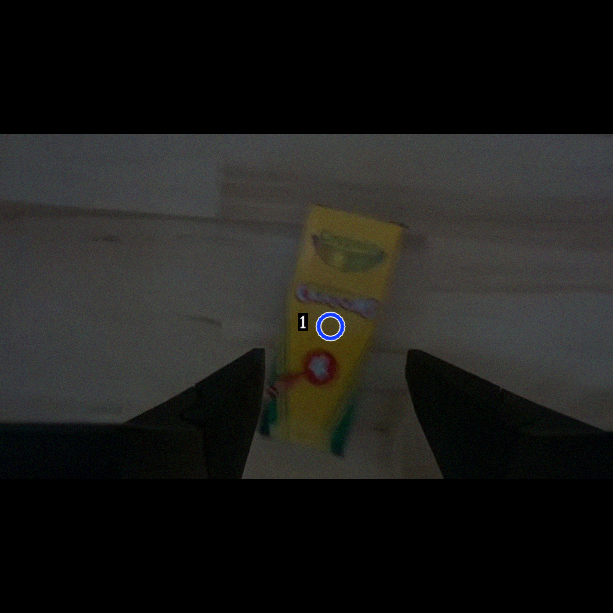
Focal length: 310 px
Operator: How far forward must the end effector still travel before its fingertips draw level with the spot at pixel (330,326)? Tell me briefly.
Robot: Close to 1.5 cm.
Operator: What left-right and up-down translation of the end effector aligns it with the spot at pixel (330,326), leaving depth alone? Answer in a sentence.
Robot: 0.2 cm left and 0.7 cm up should do it.
